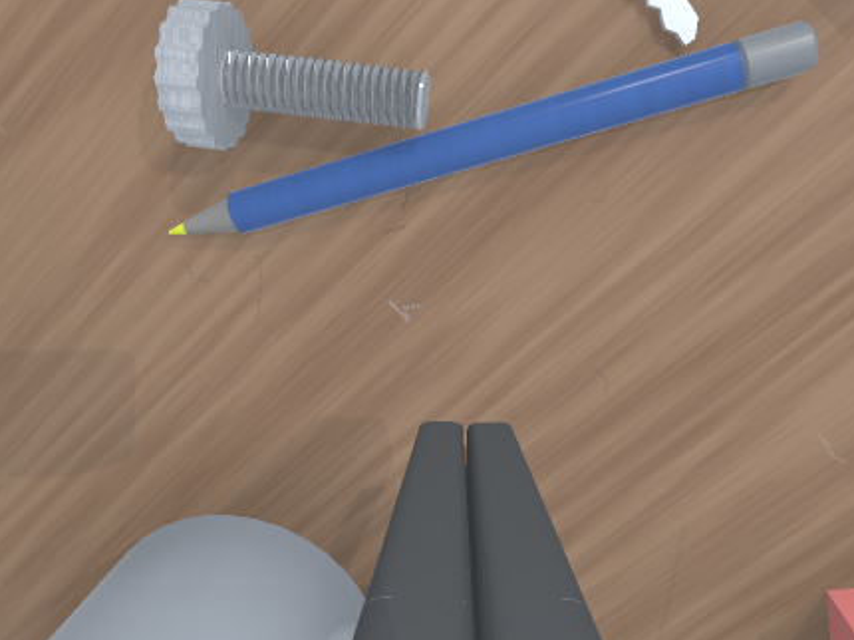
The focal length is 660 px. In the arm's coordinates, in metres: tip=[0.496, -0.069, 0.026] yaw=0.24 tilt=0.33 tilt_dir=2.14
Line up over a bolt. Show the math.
Bolt: pixel (261, 82)
Where the gripper would land: (476, 363)
Gap right in the image ≈ -0.043 m
Gap up in the image ≈ 0.063 m
Image right, in the arm's axes = (cos(yaw), sin(yaw)) = (cos(0.24), sin(0.24)) = (0.971, 0.238)
Image up, in the arm's axes = (-sin(yaw), cos(yaw)) = (-0.238, 0.971)
Move = gap right × image right + gap up × image up = -0.043 × (0.971, 0.238) + 0.063 × (-0.238, 0.971) = (-0.057, 0.051) m
Goal = tip + move = (0.496, -0.069) + (-0.057, 0.051) = (0.439, -0.018) m
Length of the move = √((-0.057)² + 0.051²) = 0.076 m
Lined up to begin with (within 0.02 m)? 0.076 ≥ 0.02, so no
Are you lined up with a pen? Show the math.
Pen: pixel (517, 130)
Where the gripper would land: (476, 363)
Gap right in the image ≈ 0.007 m
Gap up in the image ≈ 0.055 m
Image right, in the arm's axes = (cos(yaw), sin(yaw)) = (cos(0.24), sin(0.24)) = (0.971, 0.238)
Image up, in the arm's axes = (-sin(yaw), cos(yaw)) = (-0.238, 0.971)
Move = gap right × image right + gap up × image up = 0.007 × (0.971, 0.238) + 0.055 × (-0.238, 0.971) = (-0.006, 0.055) m
Goal = tip + move = (0.496, -0.069) + (-0.006, 0.055) = (0.490, -0.014) m
Length of the move = √((-0.006)² + 0.055²) = 0.055 m
Lined up (within 0.02 m)? 0.055 ≥ 0.02, so no
